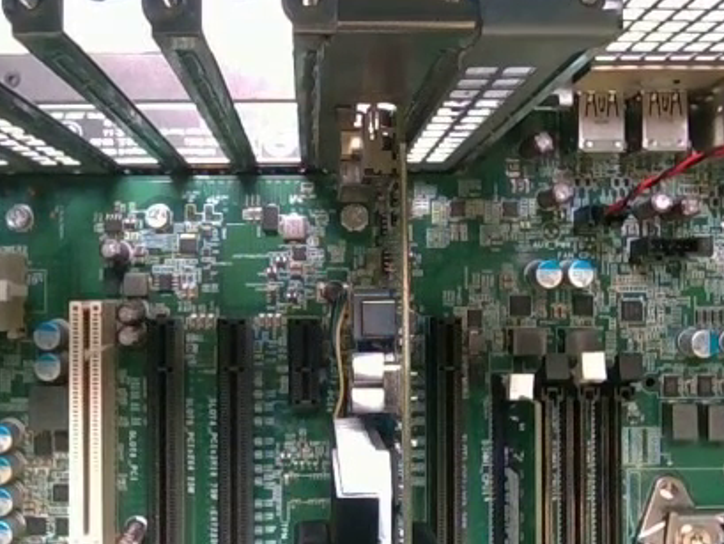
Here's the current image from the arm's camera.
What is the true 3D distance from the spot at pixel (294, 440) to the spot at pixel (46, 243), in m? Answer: They're about 0.095 metres apart.
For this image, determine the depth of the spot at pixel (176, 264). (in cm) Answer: Looks like 20.6 centimetres.
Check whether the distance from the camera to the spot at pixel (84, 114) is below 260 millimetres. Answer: Yes
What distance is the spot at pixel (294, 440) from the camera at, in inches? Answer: 8.1 inches.
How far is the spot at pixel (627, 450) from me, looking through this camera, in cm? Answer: 21.3 centimetres from the camera.
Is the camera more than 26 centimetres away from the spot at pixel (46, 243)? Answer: No
